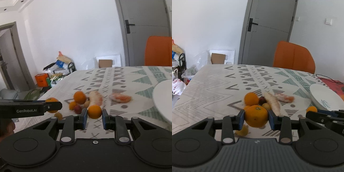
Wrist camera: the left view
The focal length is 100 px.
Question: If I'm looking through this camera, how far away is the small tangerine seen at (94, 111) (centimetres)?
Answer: Around 12.2 centimetres.

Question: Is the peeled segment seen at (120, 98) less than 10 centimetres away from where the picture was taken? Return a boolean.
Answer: false

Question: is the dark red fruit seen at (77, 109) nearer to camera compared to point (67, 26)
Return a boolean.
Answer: true

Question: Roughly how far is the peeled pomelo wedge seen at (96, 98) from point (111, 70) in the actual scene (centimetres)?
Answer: About 26.9 centimetres.

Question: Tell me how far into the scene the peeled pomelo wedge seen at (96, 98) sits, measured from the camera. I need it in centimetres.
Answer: Roughly 27.2 centimetres.

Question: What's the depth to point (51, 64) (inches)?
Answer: Estimated at 78.6 inches.

